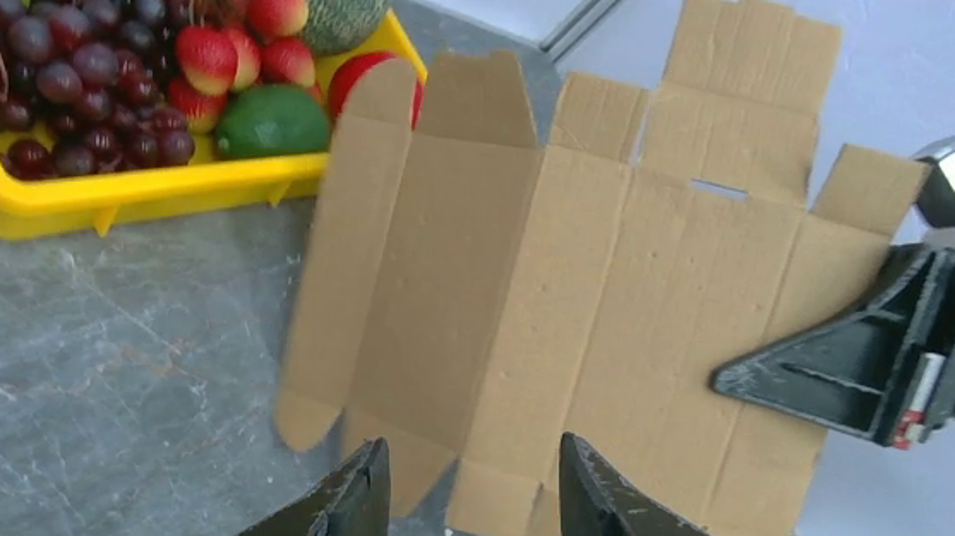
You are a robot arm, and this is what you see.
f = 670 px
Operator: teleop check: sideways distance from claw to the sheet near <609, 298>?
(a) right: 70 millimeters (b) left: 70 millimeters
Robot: a
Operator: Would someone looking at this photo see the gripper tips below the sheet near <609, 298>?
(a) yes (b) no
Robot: a
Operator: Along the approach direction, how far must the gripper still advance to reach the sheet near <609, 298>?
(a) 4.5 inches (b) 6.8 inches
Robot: b
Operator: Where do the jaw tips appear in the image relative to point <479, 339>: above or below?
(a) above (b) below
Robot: b
